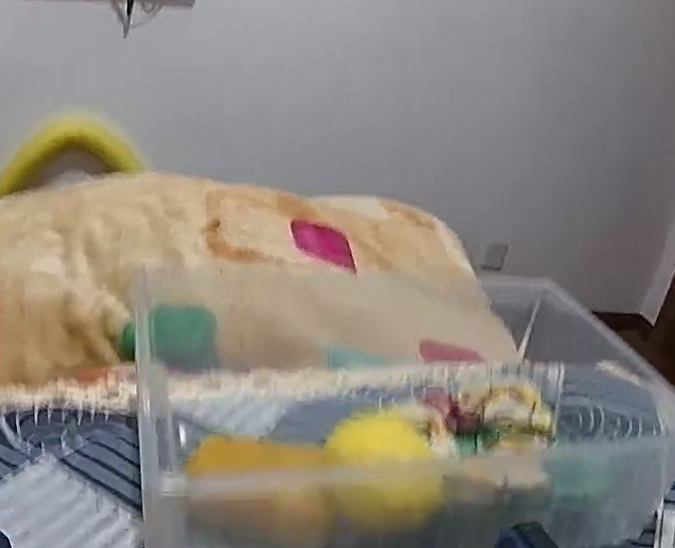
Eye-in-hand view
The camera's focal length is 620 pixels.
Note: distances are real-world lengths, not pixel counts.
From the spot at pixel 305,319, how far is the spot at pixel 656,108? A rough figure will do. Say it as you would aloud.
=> Two hundred eight centimetres.
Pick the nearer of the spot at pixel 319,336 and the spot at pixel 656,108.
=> The spot at pixel 319,336.
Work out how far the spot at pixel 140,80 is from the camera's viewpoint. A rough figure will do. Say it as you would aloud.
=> One hundred thirty-nine centimetres.
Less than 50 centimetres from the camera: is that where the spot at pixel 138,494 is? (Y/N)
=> Y.
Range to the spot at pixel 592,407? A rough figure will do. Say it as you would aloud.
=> Thirty-four centimetres.
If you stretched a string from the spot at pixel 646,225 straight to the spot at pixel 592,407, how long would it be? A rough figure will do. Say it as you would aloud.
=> Two hundred thirteen centimetres.
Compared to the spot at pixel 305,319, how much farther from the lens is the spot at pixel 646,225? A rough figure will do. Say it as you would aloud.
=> One hundred eighty-three centimetres.
